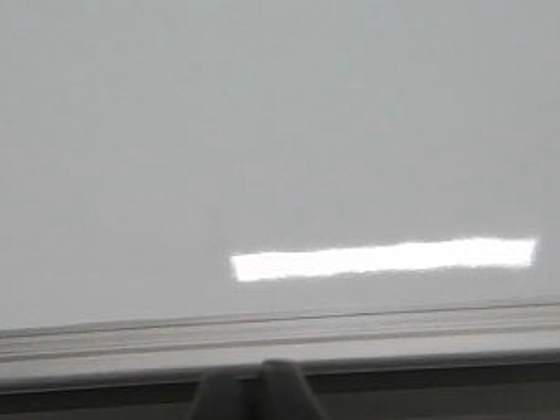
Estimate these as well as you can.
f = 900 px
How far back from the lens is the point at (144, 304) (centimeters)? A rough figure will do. 31 centimeters.
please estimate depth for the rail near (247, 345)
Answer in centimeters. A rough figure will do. 31 centimeters.
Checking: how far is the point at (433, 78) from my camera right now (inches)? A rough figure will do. 12 inches.
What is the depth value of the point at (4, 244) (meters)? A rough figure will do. 0.32 meters.
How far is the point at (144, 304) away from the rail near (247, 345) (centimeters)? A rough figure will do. 4 centimeters.
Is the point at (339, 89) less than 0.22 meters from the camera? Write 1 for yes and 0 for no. 0
